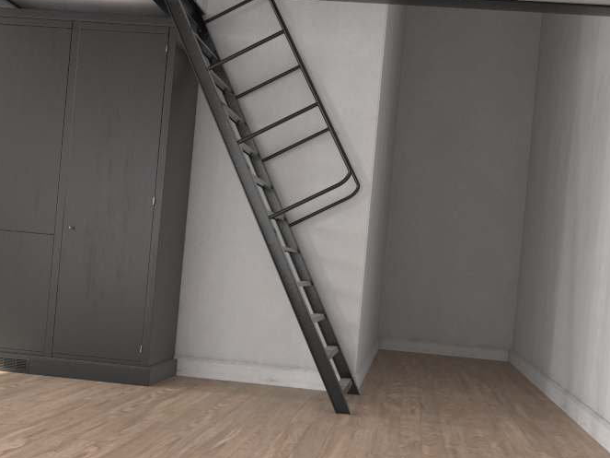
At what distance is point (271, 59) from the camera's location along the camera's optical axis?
19.3 feet

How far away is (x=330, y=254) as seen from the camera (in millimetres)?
5760

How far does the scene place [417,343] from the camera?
9134 mm

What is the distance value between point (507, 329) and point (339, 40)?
14.8 ft

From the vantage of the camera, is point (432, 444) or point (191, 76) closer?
point (432, 444)

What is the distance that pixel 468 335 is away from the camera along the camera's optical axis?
9.09 metres

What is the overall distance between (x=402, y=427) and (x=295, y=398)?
923 mm

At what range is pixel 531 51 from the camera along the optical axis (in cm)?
918

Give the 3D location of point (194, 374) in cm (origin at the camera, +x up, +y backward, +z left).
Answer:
(-104, -582, 79)

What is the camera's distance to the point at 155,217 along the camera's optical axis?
17.4 feet

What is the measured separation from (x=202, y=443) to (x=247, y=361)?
6.76ft

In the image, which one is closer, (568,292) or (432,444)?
(432,444)

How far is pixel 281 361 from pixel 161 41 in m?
2.31

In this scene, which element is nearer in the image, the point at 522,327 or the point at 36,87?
the point at 36,87

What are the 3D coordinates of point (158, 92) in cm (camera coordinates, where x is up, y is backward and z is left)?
(87, -536, 94)

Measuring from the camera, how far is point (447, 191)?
921cm

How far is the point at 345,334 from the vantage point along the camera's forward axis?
5.72 meters

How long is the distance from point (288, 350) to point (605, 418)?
2.21 m

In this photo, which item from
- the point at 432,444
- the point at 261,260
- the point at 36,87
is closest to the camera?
the point at 432,444

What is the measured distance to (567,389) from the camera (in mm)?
5718

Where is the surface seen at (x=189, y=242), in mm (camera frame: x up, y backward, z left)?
(-102, -5903, 825)

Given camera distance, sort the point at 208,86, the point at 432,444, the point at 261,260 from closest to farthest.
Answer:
the point at 432,444 < the point at 208,86 < the point at 261,260

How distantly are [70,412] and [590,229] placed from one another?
352cm
